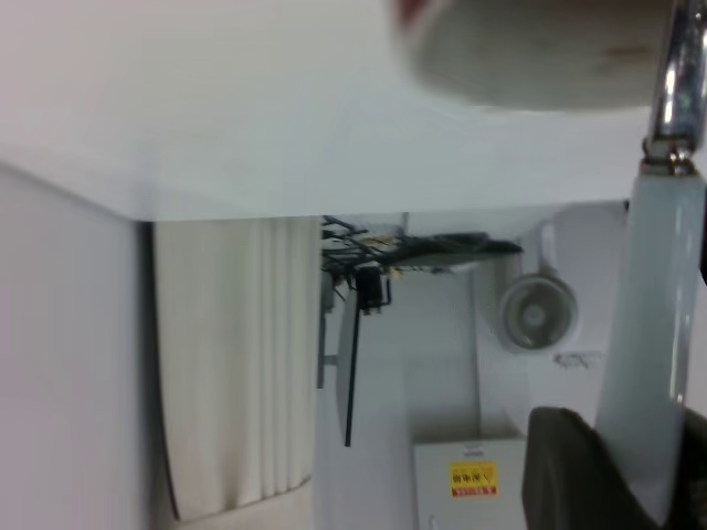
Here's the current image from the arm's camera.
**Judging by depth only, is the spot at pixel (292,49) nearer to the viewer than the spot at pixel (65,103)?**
Yes

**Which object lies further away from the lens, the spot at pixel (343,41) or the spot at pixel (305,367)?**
The spot at pixel (305,367)

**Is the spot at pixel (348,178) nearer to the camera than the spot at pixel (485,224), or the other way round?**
The spot at pixel (348,178)

